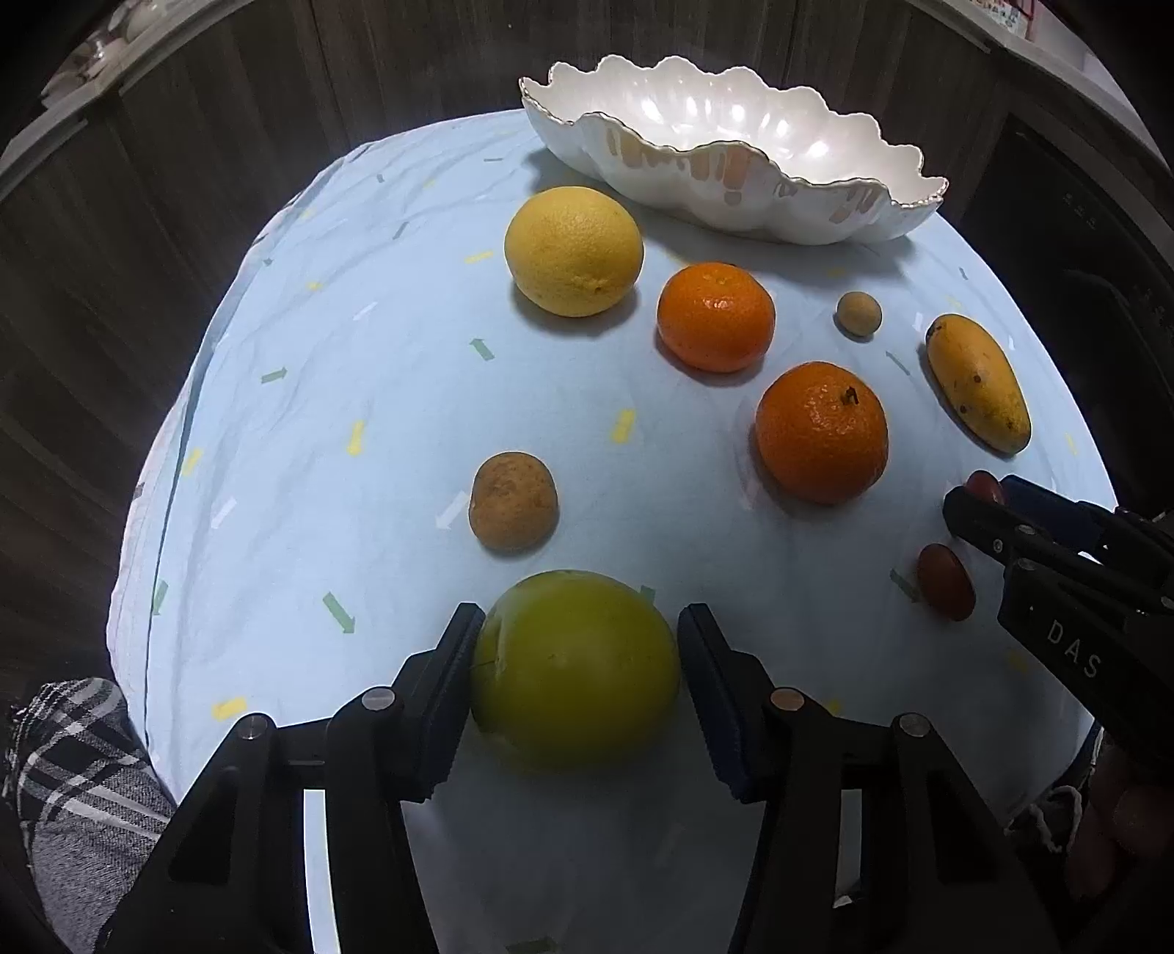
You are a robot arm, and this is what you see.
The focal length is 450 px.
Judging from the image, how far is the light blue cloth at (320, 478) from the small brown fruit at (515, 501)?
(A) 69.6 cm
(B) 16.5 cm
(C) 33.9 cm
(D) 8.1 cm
(D)
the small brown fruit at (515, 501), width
2.4 cm
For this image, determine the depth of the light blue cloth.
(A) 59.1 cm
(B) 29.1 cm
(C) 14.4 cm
(C)
